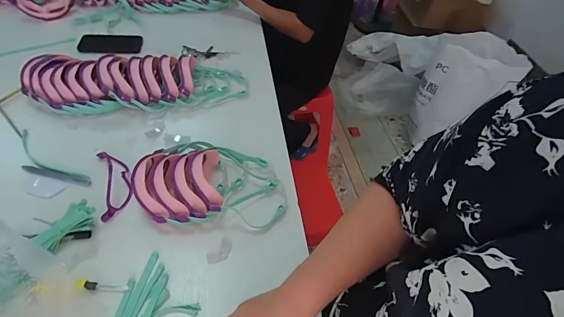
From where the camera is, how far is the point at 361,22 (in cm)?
267.2

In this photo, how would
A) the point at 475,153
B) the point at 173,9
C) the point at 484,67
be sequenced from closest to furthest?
the point at 475,153 < the point at 173,9 < the point at 484,67

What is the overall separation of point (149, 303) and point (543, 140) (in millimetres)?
524

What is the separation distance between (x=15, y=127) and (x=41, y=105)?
70 millimetres

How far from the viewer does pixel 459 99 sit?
154.8 cm

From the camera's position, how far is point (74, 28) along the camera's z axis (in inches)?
37.39

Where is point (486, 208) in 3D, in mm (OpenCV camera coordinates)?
(133, 33, 216)

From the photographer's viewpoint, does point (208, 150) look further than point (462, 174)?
Yes

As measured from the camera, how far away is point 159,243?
569mm

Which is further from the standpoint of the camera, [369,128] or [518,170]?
[369,128]

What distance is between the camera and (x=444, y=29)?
7.075ft

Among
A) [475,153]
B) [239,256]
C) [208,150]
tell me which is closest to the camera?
[475,153]

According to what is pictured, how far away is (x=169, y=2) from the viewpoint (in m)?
1.051

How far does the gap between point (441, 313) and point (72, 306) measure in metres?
0.500

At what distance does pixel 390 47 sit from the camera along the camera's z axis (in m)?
1.984

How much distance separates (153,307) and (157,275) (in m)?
0.051

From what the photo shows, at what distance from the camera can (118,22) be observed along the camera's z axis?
3.273ft

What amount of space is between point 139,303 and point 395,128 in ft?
5.585

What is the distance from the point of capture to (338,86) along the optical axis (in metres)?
1.902

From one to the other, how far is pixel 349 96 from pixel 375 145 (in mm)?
326

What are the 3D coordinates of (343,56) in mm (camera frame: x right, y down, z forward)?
(412, -686, 2221)

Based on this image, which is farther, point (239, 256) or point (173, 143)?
point (173, 143)

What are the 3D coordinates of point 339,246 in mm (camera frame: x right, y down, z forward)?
(71, 109, 410)
